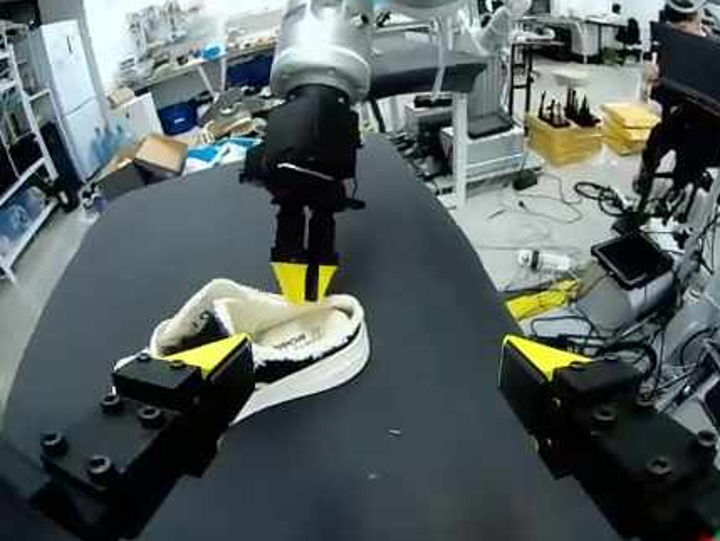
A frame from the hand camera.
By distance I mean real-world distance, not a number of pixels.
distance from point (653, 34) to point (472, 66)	17 ft
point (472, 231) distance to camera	5 ft
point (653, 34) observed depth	10 ft
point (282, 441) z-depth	1 ft
